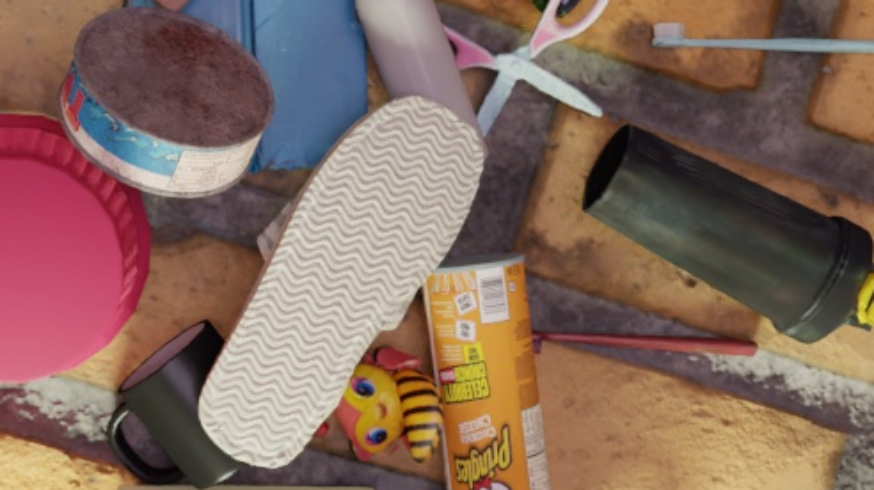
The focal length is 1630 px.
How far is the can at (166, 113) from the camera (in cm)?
102.5
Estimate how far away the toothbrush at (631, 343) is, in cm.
119.3
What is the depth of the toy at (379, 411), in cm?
113.6
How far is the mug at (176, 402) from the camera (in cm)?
111.5
